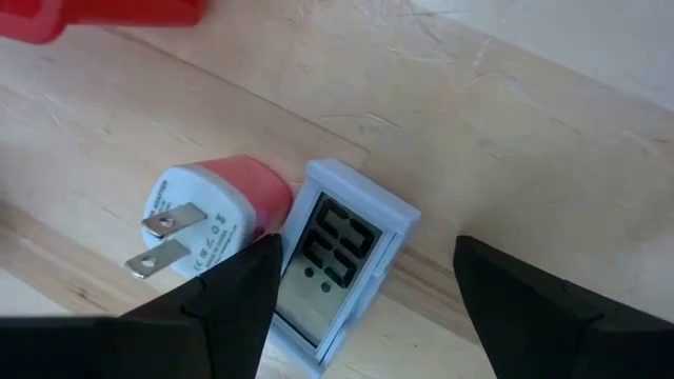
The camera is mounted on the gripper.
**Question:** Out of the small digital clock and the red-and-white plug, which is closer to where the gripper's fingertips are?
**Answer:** the small digital clock

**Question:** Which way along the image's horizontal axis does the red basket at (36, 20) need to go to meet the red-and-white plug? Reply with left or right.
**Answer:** right

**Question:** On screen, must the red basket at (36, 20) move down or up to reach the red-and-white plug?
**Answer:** down

